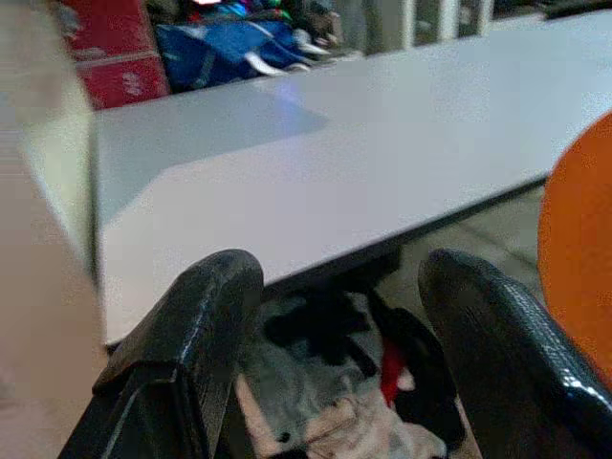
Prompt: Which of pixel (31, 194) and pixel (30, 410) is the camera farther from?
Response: pixel (30, 410)

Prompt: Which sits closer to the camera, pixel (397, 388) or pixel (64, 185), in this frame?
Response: pixel (64, 185)

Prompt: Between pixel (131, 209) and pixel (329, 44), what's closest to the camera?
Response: pixel (131, 209)

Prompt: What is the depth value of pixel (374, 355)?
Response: 814 millimeters

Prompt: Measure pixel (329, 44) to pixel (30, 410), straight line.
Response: 1236 millimeters

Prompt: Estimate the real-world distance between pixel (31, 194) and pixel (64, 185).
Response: 54 millimeters

